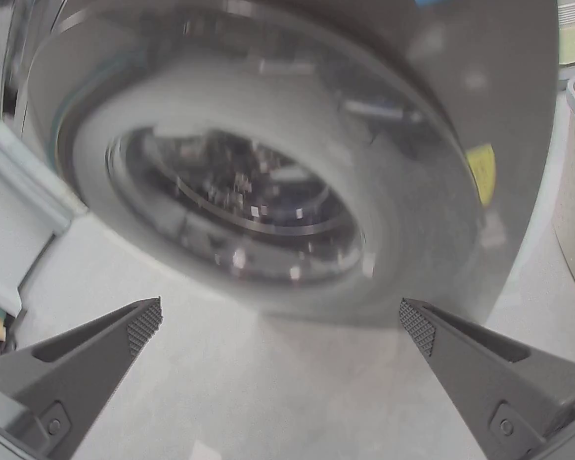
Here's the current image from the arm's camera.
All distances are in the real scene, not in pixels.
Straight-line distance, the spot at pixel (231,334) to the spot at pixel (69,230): 337.8 cm.
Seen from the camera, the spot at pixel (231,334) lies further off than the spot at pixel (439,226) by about 56.8 cm.
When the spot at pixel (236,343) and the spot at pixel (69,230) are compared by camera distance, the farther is the spot at pixel (69,230).
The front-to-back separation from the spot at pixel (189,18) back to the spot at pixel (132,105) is 7.0 cm.
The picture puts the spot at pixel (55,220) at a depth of 254.5 cm.
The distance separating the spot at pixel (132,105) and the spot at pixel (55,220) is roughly 366.5 cm.
